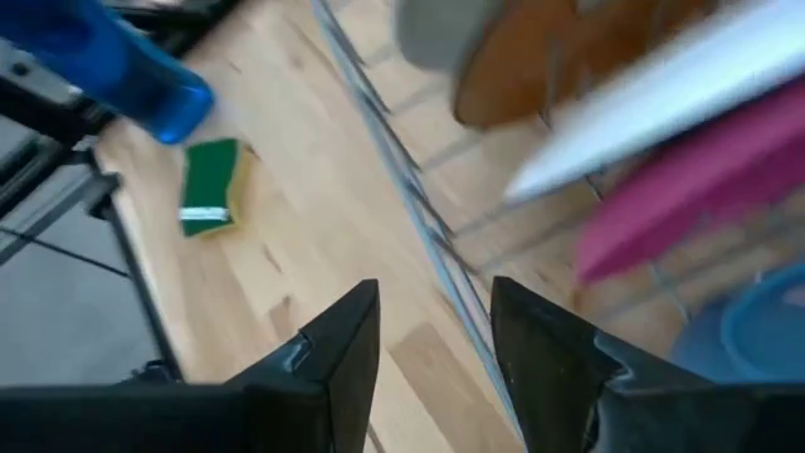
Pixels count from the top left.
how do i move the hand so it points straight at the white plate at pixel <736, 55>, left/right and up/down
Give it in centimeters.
8.3 centimetres to the right / 6.0 centimetres up.
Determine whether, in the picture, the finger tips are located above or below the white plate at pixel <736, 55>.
Below.
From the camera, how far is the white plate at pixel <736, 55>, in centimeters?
11.4 centimetres.
